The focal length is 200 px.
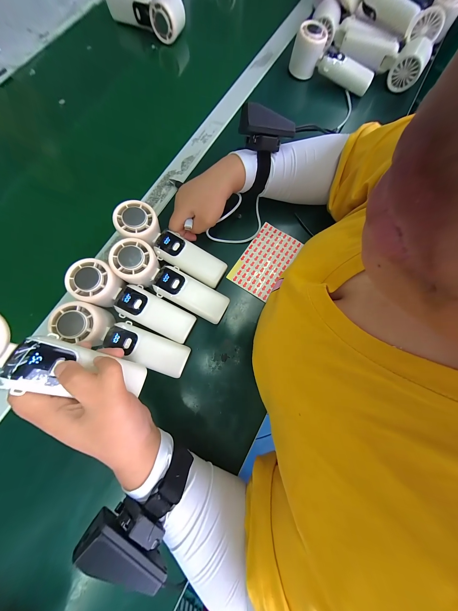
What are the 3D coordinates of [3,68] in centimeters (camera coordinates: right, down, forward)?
(-45.6, -47.9, 39.5)

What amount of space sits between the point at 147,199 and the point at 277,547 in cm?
44.9

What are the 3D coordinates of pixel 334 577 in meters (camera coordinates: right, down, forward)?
(0.062, 0.159, 0.114)

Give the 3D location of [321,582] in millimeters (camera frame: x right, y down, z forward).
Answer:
(57, 171, 120)

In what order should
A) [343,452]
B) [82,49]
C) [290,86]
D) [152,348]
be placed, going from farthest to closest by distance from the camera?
[82,49]
[290,86]
[152,348]
[343,452]

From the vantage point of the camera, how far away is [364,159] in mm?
236

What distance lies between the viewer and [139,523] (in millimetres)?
157

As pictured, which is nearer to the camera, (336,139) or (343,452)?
(343,452)

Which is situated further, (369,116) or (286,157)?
(369,116)

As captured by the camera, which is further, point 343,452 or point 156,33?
point 156,33

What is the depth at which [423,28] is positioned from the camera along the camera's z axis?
359 millimetres

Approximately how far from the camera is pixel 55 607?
22.2 cm

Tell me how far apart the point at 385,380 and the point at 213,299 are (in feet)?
0.663

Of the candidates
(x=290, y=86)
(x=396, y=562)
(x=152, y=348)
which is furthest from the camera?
(x=290, y=86)

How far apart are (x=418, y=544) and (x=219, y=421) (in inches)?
7.92

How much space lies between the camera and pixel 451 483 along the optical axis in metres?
0.100

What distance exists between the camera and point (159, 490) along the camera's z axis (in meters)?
0.172

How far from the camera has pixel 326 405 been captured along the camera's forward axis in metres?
0.157

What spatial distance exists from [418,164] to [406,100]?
16.41 inches

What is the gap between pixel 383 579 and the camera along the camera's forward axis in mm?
99

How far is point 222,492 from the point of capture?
8.50 inches

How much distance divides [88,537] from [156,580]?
0.211 feet

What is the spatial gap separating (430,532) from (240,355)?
0.683ft
